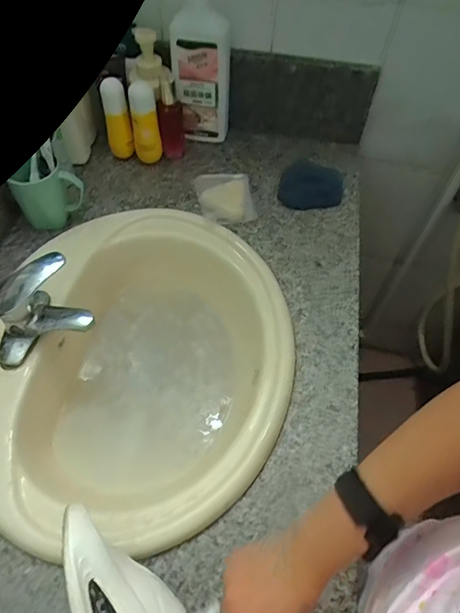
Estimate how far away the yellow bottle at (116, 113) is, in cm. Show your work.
Endpoints: (109, 76), (124, 159)
Real size ~ 15.1 cm
Size in the image = sqrt((124 - 109)**2 + (159 - 76)**2) = 84 px
Focal length ~ 470 px
Distance from the camera = focal length * real size / size in the image = 470 * 15.1 / 84 = 84.5 cm
